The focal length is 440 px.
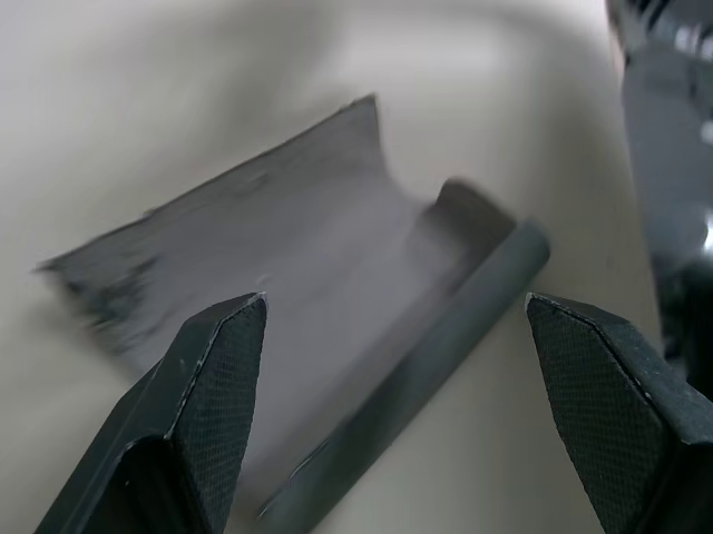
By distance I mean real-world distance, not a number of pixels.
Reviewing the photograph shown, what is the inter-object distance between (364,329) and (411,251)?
46 mm

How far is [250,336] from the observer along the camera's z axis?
0.300ft

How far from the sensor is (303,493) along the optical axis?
129 mm

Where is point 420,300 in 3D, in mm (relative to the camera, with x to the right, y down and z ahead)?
(27, 13, 180)

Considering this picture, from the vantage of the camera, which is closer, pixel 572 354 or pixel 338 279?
pixel 572 354

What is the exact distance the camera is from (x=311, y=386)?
15.2cm

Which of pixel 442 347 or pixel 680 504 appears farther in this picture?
pixel 442 347

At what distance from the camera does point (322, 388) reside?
5.99 inches

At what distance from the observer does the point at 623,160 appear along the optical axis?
258mm

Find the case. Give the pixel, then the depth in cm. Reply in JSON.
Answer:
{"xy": [335, 313], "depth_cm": 17.2}

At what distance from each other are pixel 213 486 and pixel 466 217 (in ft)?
0.51

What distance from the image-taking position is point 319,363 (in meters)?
0.16

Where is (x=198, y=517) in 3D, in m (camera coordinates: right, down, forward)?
(-0.022, 0.036, 0.062)

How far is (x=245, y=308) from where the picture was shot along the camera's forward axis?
90 millimetres

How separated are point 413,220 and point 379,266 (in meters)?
0.03

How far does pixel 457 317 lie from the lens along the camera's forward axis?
0.541 ft

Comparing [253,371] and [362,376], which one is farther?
[362,376]
